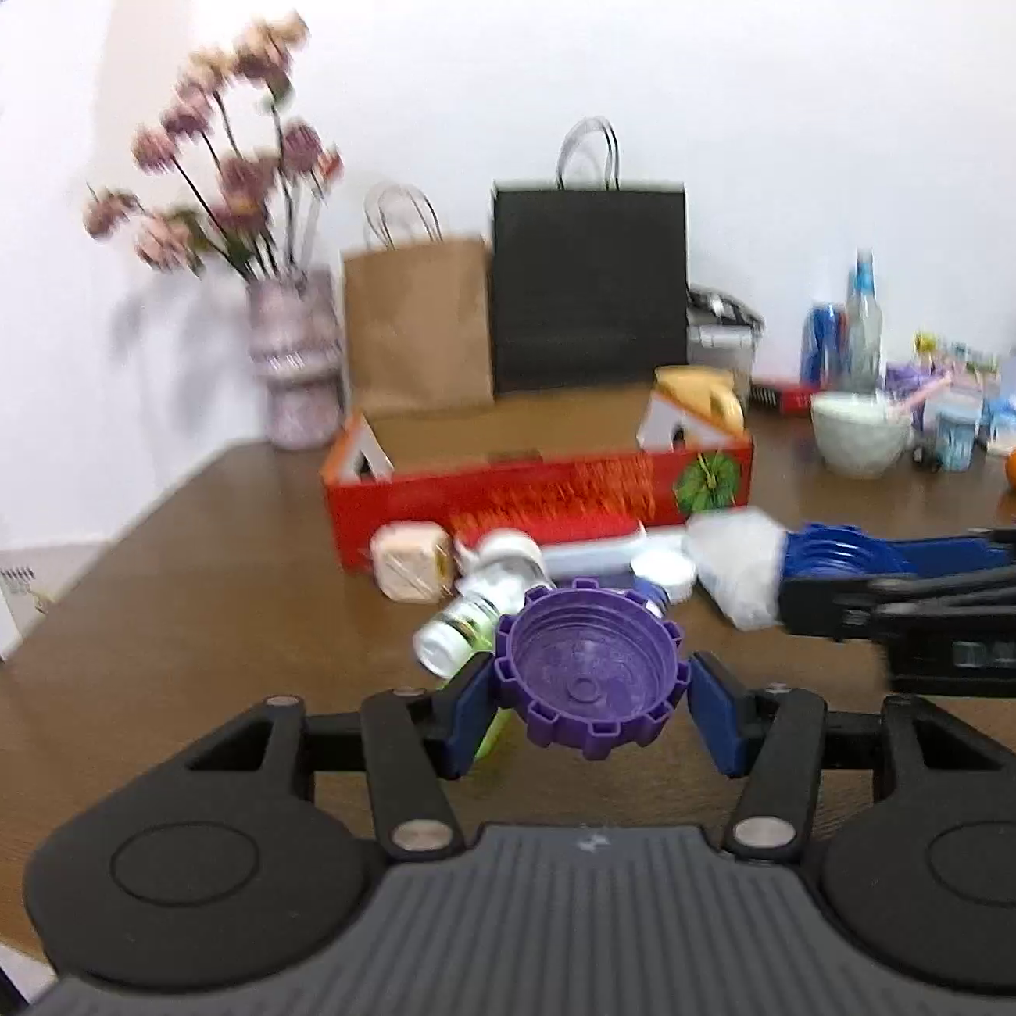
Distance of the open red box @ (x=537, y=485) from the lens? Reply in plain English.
The estimated depth of the open red box @ (x=537, y=485) from the camera is 41.1 cm.
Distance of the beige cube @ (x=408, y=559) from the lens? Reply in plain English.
The estimated depth of the beige cube @ (x=408, y=559) from the camera is 35.4 cm.
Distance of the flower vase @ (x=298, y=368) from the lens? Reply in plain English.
The estimated depth of the flower vase @ (x=298, y=368) from the camera is 66.4 cm.
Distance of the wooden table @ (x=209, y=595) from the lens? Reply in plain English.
The estimated depth of the wooden table @ (x=209, y=595) from the camera is 36.5 cm.
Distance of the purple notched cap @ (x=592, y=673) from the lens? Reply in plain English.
The estimated depth of the purple notched cap @ (x=592, y=673) from the camera is 15.2 cm.
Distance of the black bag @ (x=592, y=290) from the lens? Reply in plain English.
The estimated depth of the black bag @ (x=592, y=290) from the camera is 70.4 cm.
